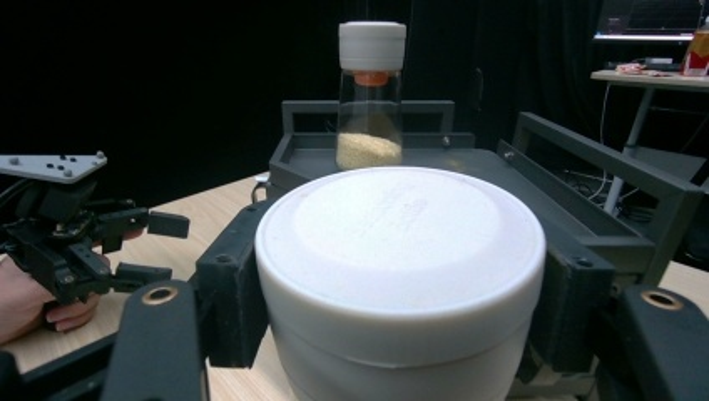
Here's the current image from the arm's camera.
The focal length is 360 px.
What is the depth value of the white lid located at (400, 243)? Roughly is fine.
7 centimetres
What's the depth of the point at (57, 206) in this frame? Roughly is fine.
27 centimetres
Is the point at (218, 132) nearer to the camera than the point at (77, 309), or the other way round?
the point at (77, 309)
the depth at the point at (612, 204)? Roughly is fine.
187 centimetres
